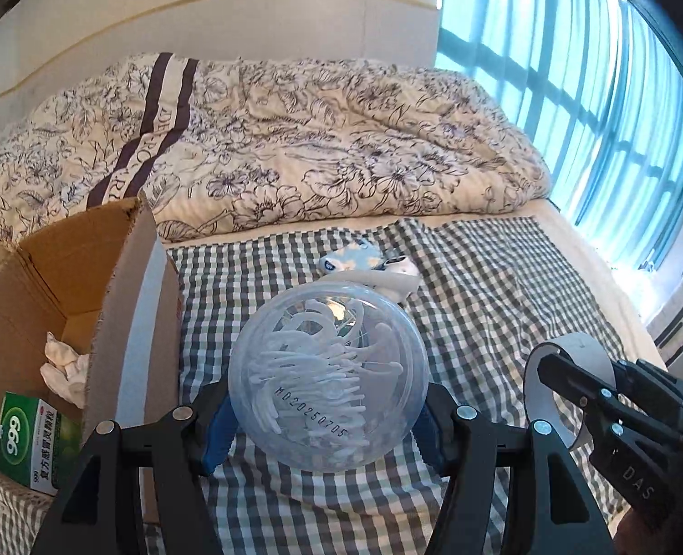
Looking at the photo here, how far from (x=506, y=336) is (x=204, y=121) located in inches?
30.66

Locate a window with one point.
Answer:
(584, 111)

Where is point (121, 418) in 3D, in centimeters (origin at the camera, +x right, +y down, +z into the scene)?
(-12.3, 7.9, 10.7)

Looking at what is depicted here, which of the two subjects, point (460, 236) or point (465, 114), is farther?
point (465, 114)

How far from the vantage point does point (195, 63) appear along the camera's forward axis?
57.3 centimetres

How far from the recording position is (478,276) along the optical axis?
38.6 cm

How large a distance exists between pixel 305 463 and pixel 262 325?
0.046 meters

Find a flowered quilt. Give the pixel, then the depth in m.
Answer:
(288, 148), 0.476 m

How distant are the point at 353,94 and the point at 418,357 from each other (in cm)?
71.2

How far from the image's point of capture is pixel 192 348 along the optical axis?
0.886 ft

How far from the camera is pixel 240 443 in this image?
0.202 metres

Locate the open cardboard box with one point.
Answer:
(74, 266)

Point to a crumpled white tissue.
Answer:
[68, 371]

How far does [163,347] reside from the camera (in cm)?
19.9

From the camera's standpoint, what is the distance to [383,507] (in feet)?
0.541

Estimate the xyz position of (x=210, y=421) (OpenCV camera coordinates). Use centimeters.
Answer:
(-3.8, 4.2, 6.7)

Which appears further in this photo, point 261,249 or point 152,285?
point 261,249

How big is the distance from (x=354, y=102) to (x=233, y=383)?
71.0 centimetres

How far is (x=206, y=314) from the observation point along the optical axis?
310 mm

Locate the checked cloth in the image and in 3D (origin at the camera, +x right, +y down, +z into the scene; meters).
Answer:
(493,293), at (0.222, 0.022, 0.365)

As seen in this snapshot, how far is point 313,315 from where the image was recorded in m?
0.084

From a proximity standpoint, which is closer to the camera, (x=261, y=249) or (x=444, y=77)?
(x=261, y=249)

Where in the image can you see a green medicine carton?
[38,444]
